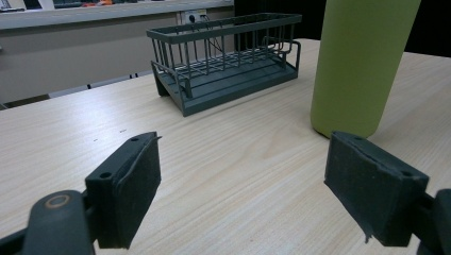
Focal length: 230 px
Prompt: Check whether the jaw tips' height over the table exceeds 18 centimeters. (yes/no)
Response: No

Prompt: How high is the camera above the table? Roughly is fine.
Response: About 15 centimeters

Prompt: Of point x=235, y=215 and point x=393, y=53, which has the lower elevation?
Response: Point x=235, y=215

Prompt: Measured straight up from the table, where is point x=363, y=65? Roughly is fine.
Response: About 8 centimeters

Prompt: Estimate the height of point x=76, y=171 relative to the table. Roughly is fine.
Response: About 0 centimeters

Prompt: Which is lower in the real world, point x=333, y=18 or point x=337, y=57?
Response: Point x=337, y=57

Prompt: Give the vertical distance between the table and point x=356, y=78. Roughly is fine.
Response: About 7 centimeters

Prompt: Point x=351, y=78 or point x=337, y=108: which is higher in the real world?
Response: Point x=351, y=78

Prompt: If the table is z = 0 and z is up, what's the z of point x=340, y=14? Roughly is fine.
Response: About 12 centimeters

